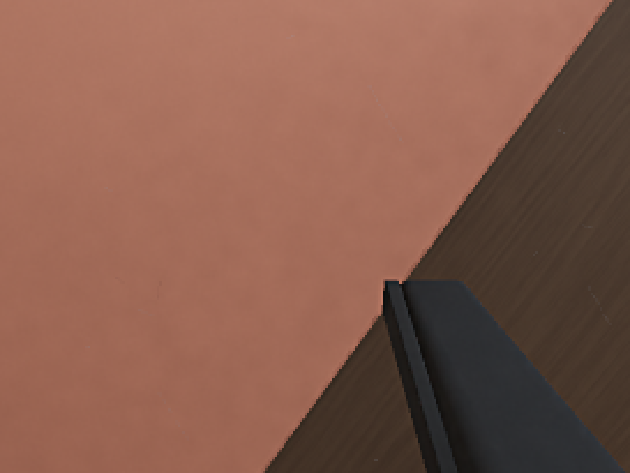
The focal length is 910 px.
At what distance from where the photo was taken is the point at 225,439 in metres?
0.40

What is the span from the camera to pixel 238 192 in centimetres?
37.0

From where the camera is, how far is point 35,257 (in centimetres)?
38.0

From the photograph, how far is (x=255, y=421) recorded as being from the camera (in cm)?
40.1

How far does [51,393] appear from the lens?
0.40 meters

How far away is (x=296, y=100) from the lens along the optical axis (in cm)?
35.8

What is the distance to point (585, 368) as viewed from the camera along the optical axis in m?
1.15

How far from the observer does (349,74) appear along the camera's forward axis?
1.162ft
